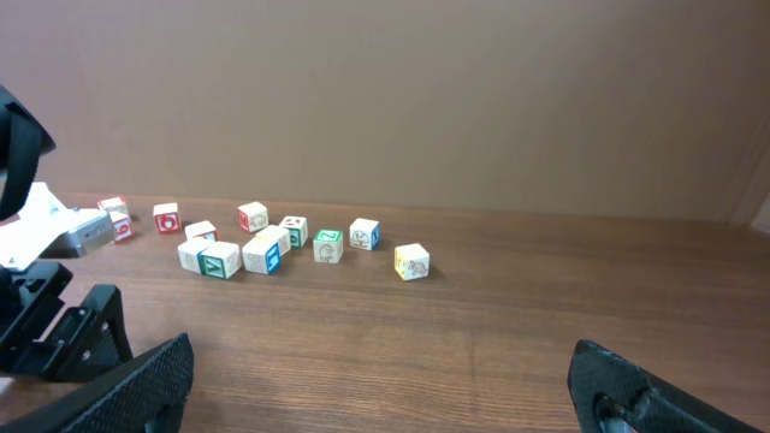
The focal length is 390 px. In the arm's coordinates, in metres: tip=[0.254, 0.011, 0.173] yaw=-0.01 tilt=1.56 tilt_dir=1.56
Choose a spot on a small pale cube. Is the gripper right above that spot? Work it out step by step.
Small pale cube: at (413, 257)
Going straight down, the gripper lands: below the picture
Error right in the picture ≈ 0.040 m
Error up in the picture ≈ 0.308 m
Picture right, in the arm's axes = (cos(yaw), sin(yaw)) = (cos(-0.01), sin(-0.01)) = (1.000, -0.010)
Picture up, in the arm's axes = (-sin(yaw), cos(yaw)) = (0.010, 1.000)
Move = error right × picture right + error up × picture up = 0.040 × (1.000, -0.010) + 0.308 × (0.010, 1.000) = (0.043, 0.308) m
Goal = tip + move = (0.254, 0.011) + (0.043, 0.308) = (0.297, 0.319) m
Length of the move = √(0.043² + 0.308²) = 0.311 m
Lined up (within 0.02 m)? 0.311 ≥ 0.02, so no
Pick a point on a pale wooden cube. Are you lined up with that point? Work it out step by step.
Pale wooden cube: at (365, 227)
Going straight down, the gripper lands: below the picture
Error right in the picture ≈ -0.018 m
Error up in the picture ≈ 0.377 m
Picture right, in the arm's axes = (cos(yaw), sin(yaw)) = (cos(-0.01), sin(-0.01)) = (1.000, -0.010)
Picture up, in the arm's axes = (-sin(yaw), cos(yaw)) = (0.010, 1.000)
Move = error right × picture right + error up × picture up = -0.018 × (1.000, -0.010) + 0.377 × (0.010, 1.000) = (-0.014, 0.377) m
Goal = tip + move = (0.254, 0.011) + (-0.014, 0.377) = (0.240, 0.388) m
Length of the move = √((-0.014)² + 0.377²) = 0.377 m
Lined up (within 0.02 m)? 0.377 ≥ 0.02, so no
